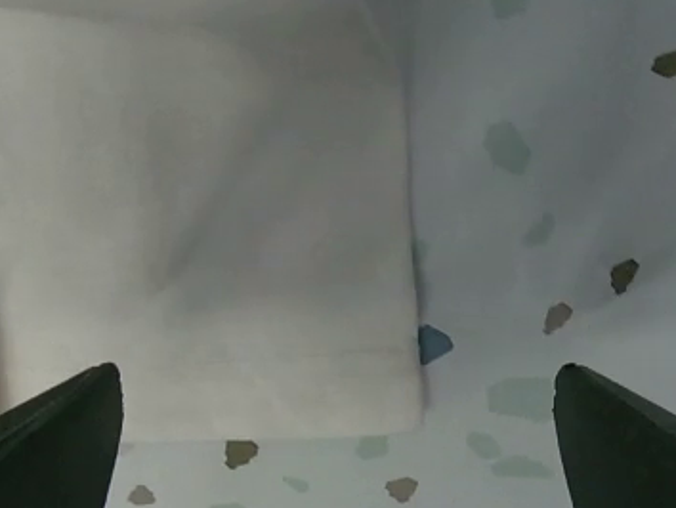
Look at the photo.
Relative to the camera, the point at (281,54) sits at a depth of 13.0 cm.
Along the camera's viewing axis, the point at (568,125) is 13.4 cm out.
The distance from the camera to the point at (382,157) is 14.1 cm.
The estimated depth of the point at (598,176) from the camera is 13.9 cm.
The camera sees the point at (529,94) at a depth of 13.1 cm.
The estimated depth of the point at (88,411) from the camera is 12.9 cm.
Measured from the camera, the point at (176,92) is 13.6 cm away.
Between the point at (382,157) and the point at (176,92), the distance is 3.9 cm.
